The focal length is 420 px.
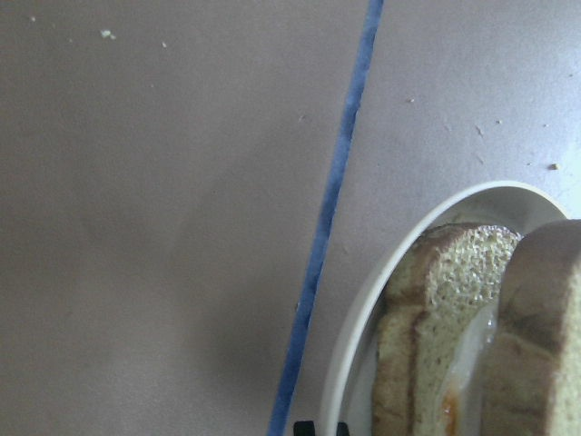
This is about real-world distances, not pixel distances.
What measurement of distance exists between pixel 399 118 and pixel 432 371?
0.151 metres

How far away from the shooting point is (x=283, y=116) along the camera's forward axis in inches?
8.29

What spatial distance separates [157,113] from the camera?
0.180 m

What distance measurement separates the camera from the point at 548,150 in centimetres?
33.3

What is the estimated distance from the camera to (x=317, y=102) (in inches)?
8.67

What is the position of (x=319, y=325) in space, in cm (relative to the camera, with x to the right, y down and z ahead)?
(1.5, 5.6, 22.7)

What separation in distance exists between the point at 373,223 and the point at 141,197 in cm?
13.0

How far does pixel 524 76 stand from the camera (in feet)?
1.017

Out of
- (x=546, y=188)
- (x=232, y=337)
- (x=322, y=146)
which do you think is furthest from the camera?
(x=546, y=188)

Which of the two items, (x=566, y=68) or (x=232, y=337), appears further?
(x=566, y=68)

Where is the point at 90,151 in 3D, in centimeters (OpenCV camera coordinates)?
(-8.0, -2.8, 16.8)

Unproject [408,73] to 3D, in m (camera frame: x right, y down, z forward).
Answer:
(0.070, -0.088, 0.251)

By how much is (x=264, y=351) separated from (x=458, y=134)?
0.610 ft

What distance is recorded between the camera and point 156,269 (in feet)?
0.601

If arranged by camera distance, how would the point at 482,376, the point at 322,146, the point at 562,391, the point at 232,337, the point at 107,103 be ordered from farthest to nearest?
the point at 322,146 > the point at 232,337 > the point at 107,103 > the point at 482,376 > the point at 562,391

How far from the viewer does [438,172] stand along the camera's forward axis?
270mm

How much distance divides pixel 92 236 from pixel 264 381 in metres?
0.109

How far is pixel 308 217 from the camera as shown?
0.221m

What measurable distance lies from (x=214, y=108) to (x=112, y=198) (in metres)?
0.060

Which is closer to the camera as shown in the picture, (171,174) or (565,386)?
(565,386)

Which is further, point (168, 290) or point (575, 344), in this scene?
point (168, 290)

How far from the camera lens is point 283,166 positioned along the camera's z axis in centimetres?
21.2
